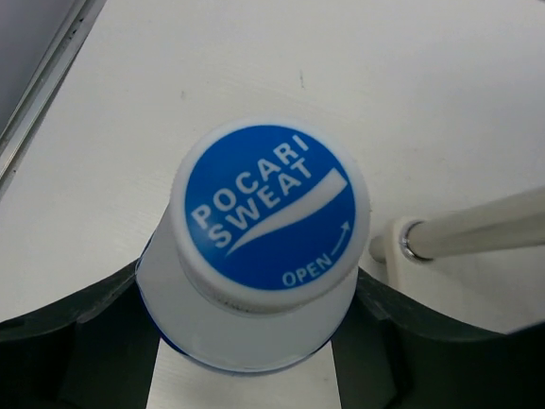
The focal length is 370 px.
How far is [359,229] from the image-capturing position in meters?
0.072

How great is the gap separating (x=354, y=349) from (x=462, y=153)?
1.029 feet

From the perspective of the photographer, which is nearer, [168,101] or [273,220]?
[273,220]

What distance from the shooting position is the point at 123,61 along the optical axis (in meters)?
0.342

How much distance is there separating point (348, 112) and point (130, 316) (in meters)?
0.300

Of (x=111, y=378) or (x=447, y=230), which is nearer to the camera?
(x=111, y=378)

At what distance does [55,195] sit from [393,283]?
0.918 ft

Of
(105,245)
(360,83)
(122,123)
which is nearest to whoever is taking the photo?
(105,245)

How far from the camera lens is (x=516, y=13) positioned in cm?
40.7

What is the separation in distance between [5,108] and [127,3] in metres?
0.153

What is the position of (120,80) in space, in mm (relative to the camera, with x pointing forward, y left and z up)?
(337, 140, 114)

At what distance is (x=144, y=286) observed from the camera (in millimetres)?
99

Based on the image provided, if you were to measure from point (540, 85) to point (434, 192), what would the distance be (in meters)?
0.174

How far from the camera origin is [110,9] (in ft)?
1.166

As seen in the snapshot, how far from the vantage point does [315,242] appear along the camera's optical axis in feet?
0.224

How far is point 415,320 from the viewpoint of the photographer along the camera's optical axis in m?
0.077

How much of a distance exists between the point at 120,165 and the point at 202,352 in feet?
0.861

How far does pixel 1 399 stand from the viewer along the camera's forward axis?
55mm

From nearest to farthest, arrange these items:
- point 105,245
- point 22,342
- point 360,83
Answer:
point 22,342 < point 105,245 < point 360,83

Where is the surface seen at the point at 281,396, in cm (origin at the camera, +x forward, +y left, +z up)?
(28.6, -0.7, -15.2)

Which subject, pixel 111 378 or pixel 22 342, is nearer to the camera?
pixel 22 342

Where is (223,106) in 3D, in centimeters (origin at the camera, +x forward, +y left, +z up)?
(34.3, 4.6, 9.1)

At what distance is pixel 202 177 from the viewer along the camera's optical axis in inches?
2.79
